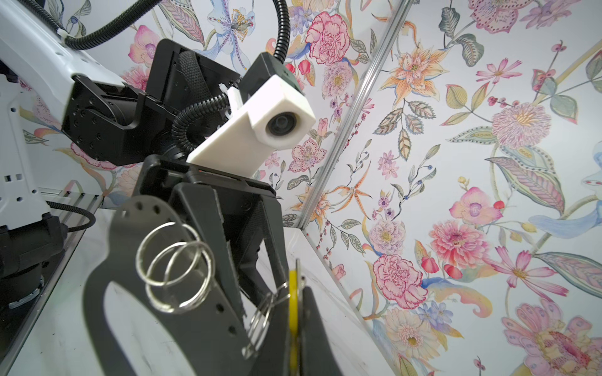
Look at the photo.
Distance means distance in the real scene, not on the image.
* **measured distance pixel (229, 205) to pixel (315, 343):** 103 mm
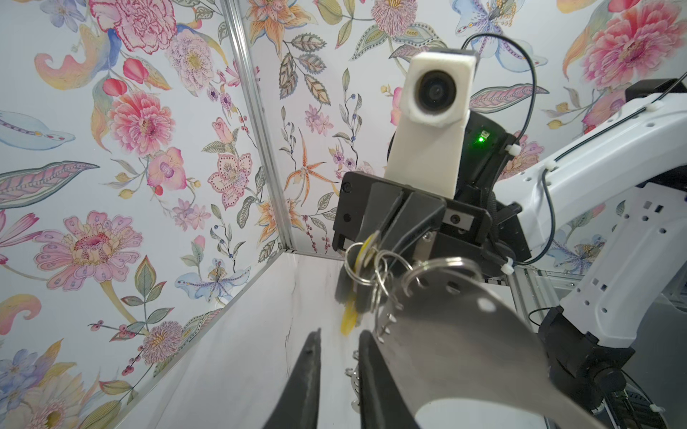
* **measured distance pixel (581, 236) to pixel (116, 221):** 1041 mm
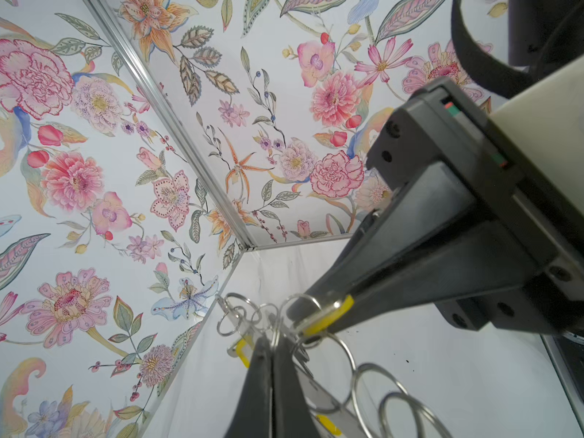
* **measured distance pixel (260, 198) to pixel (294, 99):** 333 mm
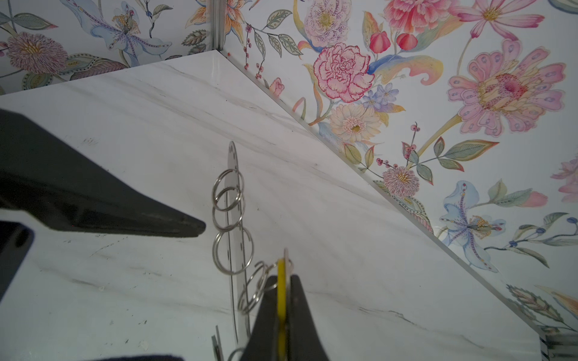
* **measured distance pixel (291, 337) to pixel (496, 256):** 685 mm
